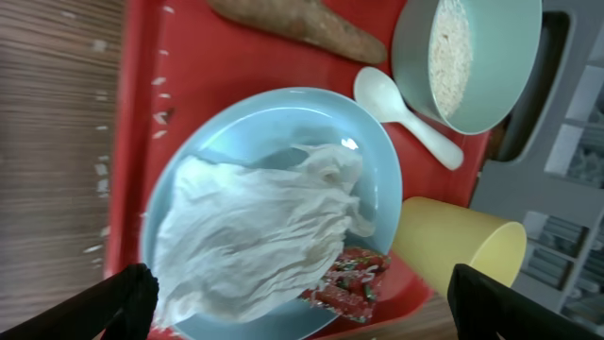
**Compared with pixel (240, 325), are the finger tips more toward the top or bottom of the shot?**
top

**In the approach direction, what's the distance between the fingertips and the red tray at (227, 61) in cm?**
11.0 cm

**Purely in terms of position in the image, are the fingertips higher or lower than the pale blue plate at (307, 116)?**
lower

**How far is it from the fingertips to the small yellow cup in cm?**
16.7 cm

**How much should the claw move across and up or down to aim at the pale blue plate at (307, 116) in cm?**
0.4 cm to the right, 1.7 cm up

